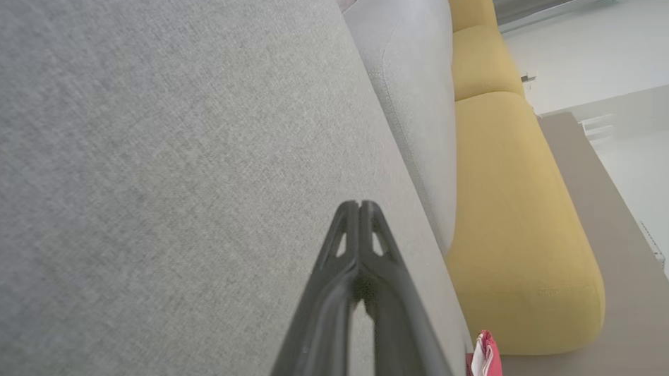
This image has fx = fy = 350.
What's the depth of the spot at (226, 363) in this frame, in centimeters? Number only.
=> 15.5
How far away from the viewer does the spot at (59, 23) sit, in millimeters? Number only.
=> 119
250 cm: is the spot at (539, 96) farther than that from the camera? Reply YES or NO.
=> NO
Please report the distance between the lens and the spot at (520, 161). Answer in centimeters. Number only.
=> 113.0
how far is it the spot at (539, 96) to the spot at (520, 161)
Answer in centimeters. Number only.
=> 111.8
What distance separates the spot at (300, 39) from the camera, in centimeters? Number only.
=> 25.7
